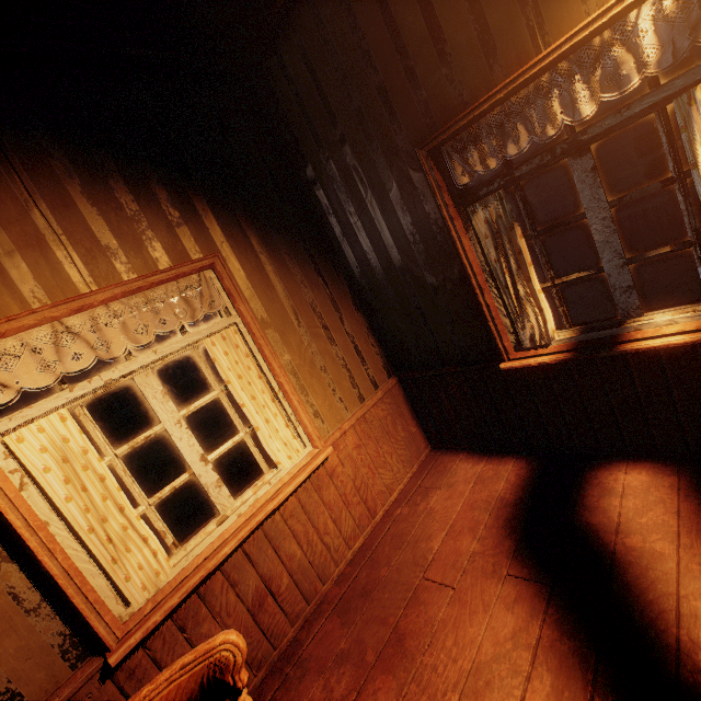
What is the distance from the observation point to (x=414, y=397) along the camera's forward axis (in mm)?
3408

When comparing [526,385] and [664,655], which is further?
[526,385]

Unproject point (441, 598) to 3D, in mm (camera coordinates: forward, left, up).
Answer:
(2078, -542, -1471)

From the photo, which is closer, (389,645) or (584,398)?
(389,645)

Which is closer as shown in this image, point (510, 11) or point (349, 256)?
point (510, 11)

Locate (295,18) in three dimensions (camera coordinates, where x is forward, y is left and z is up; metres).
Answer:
(2.49, 0.39, 2.36)

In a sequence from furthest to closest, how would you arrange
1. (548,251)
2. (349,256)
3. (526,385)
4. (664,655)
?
(548,251) → (349,256) → (526,385) → (664,655)

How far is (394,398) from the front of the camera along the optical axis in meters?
3.36

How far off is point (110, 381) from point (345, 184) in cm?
220

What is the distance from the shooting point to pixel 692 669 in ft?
4.43

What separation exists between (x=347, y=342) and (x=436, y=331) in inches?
30.6

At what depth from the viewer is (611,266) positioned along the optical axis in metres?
2.02

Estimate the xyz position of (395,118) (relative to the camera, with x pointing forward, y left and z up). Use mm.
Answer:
(2377, -308, 1571)

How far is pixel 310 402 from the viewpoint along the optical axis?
277 centimetres

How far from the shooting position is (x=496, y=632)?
178 centimetres

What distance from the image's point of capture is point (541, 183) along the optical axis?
11.6 metres

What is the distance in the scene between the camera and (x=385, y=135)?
8.12 ft

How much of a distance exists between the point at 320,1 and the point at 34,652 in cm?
395

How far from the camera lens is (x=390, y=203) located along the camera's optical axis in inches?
106

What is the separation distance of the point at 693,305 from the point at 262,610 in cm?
306

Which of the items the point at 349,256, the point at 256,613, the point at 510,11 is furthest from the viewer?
the point at 349,256

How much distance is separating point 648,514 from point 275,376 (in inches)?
94.5

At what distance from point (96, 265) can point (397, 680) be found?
9.00 ft
